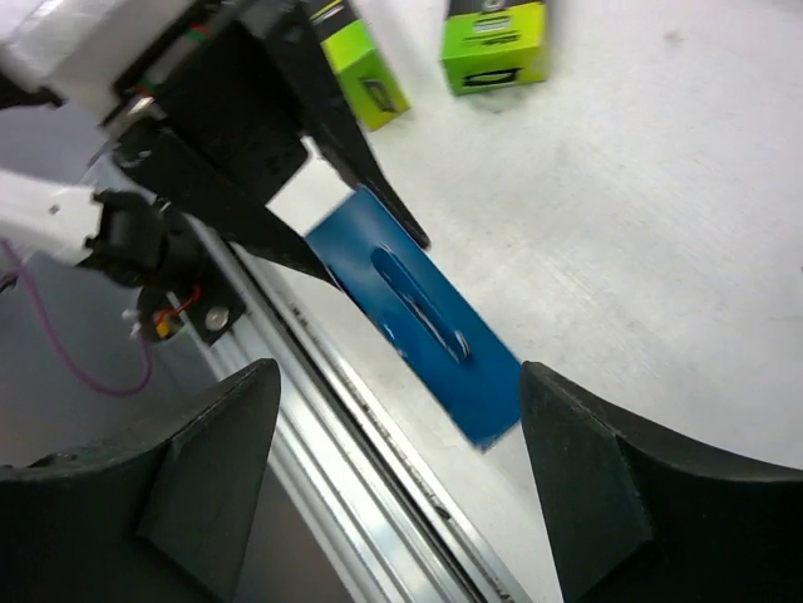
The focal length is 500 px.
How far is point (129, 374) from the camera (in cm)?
61.1
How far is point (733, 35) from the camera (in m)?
0.436
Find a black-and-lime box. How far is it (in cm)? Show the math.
Position in the image: (493, 47)
Edge pixels: (442, 47), (548, 47)
Size in the image = 548 - 442 = 106 px
True size: about 10.1 cm
Distance from the camera = focal length * true size / size in the image = 500 * 10.1 / 106 = 47.6 cm
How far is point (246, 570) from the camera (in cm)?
49.0
